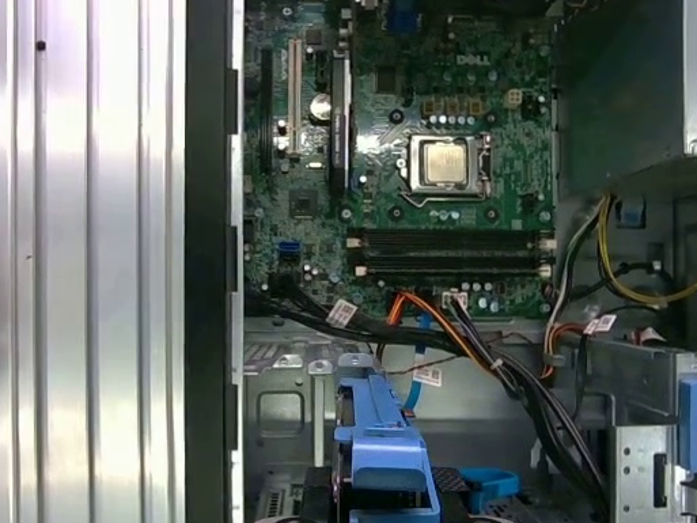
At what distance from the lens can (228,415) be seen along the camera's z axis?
0.26 m

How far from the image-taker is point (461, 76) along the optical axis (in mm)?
431

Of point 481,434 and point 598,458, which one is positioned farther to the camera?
point 481,434

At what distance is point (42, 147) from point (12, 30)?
96 mm

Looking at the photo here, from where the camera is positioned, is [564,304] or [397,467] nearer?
[397,467]

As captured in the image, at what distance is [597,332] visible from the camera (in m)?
0.36

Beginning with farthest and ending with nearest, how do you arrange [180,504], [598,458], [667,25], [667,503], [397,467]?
[180,504] → [598,458] → [667,25] → [667,503] → [397,467]

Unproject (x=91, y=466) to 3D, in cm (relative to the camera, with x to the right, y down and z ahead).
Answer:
(-20.3, 16.2, 41.4)

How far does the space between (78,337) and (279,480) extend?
0.638ft

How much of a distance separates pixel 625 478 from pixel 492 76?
0.31 meters

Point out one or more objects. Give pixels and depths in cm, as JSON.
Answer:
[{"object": "case wall", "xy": [213, 224], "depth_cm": 25.6}]

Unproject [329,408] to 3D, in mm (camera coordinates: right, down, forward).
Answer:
(-15, 116, 421)

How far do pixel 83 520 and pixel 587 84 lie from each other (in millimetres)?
511

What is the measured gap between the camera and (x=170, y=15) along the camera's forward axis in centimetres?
43.9

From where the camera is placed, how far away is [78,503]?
16.22 inches

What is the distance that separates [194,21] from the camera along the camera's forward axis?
0.26 metres

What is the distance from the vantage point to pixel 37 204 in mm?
424

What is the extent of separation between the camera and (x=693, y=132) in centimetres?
29.1
